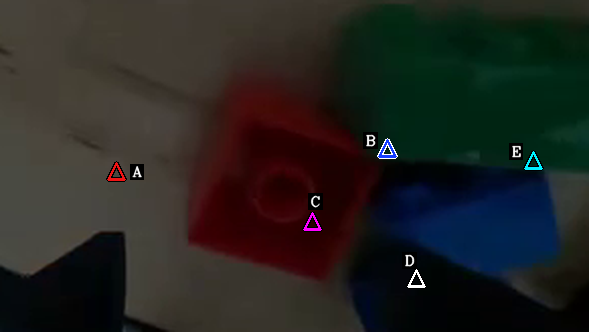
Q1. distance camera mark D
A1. 9.3cm

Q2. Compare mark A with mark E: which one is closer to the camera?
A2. mark E

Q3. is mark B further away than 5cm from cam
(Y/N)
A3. Y

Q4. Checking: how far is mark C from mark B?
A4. 2.5cm

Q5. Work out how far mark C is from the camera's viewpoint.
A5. 13.9cm

